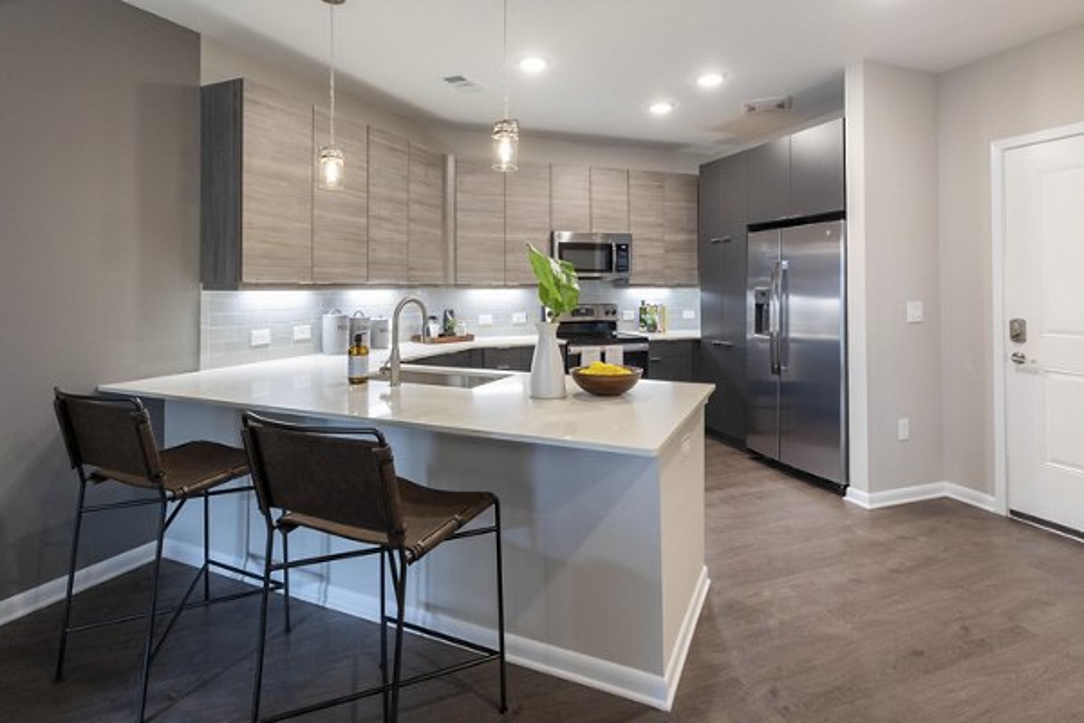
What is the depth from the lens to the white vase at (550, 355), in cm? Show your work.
Edges: (548, 321), (547, 399)
Actual size across the line of sight ≈ 29.5 cm
Apparent size = sqrt((548 - 547)^2 + (399 - 321)^2) = 78 px
Focal length ≈ 640 px
Depth = focal length * actual size / apparent size = 640 * 29.5 / 78 = 242.1 cm
